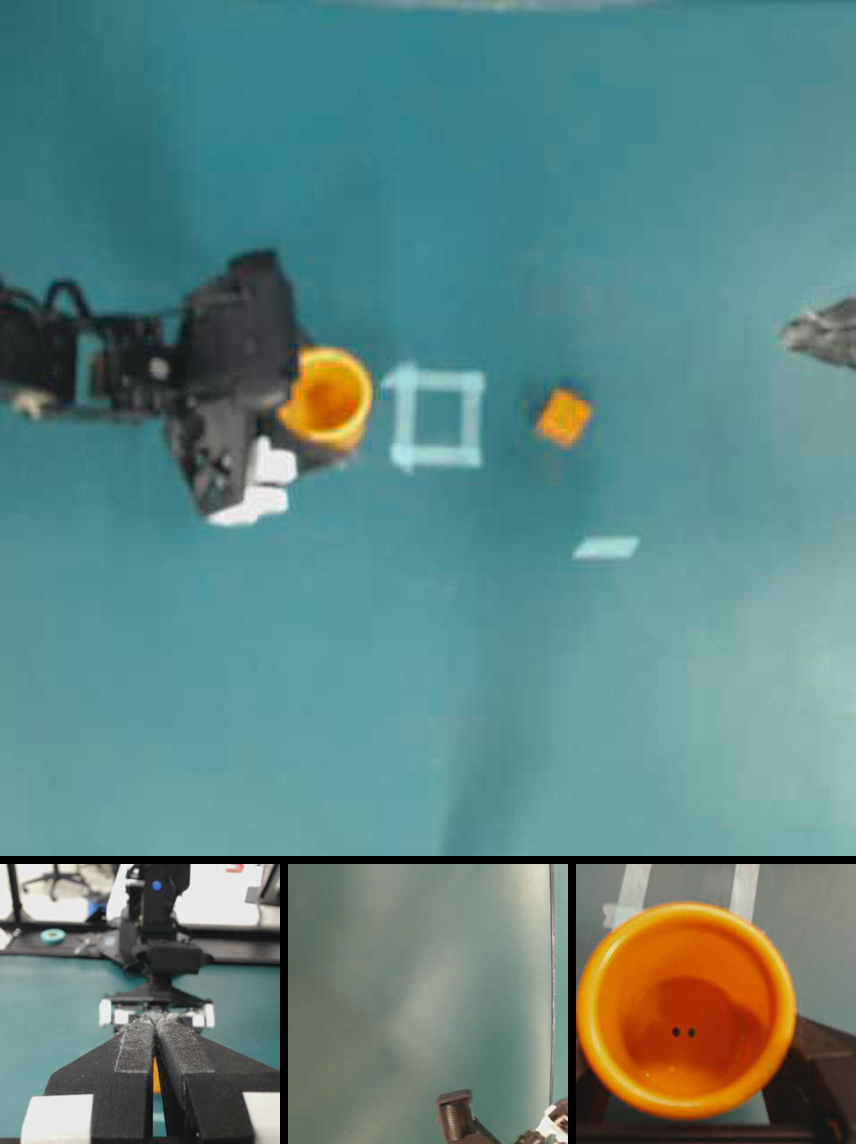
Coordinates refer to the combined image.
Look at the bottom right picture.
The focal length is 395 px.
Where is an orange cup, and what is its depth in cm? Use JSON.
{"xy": [686, 1010], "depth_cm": 15.4}
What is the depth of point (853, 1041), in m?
0.095
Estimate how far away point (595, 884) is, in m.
0.192
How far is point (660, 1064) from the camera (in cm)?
14.8
